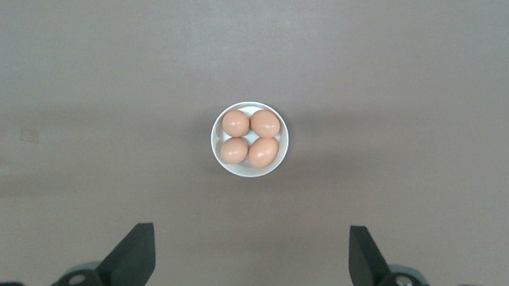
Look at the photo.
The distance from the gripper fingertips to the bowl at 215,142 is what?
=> 0.368 m
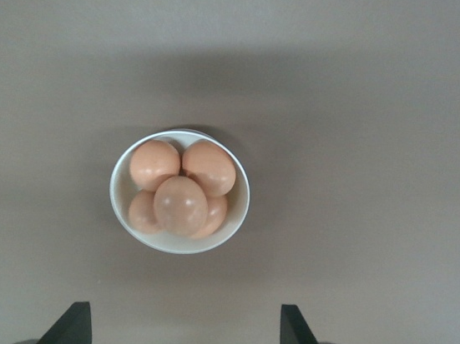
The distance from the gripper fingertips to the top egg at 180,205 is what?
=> 0.104 m
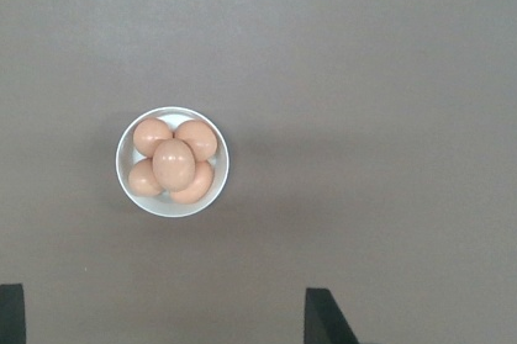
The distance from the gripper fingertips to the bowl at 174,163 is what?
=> 0.320 m
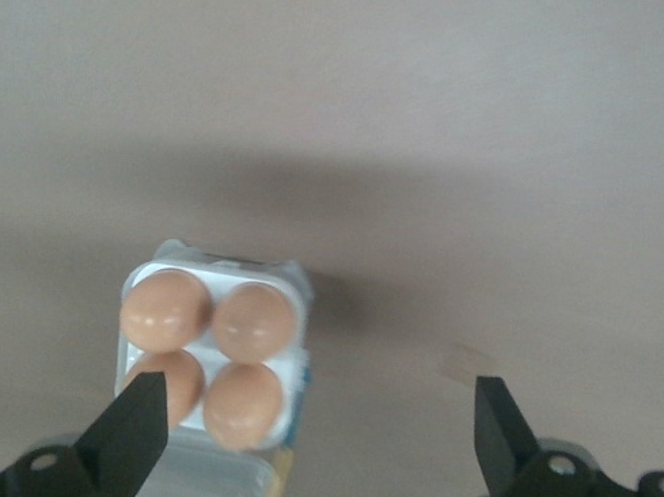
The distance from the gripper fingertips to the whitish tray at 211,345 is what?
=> 0.146 m
